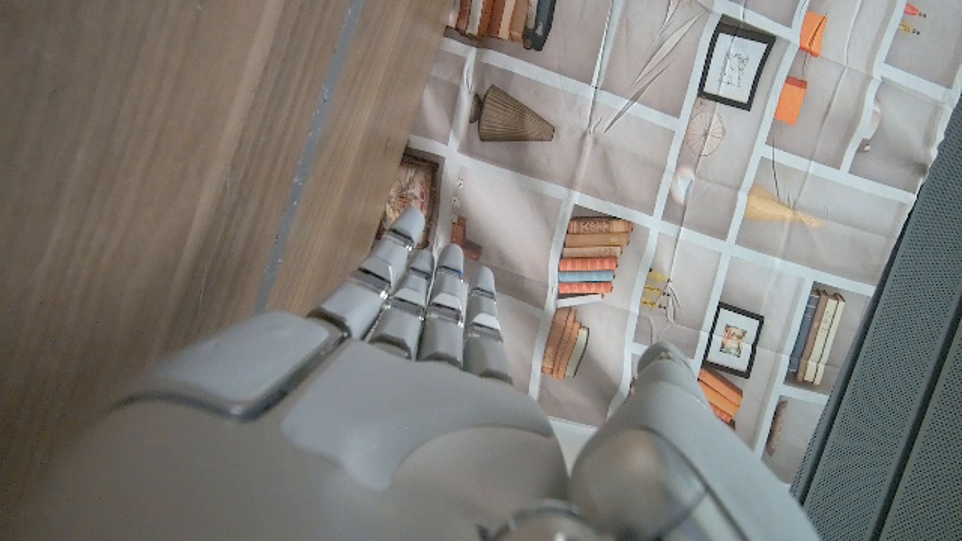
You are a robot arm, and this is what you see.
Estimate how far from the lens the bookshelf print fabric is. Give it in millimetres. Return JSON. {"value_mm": 550}
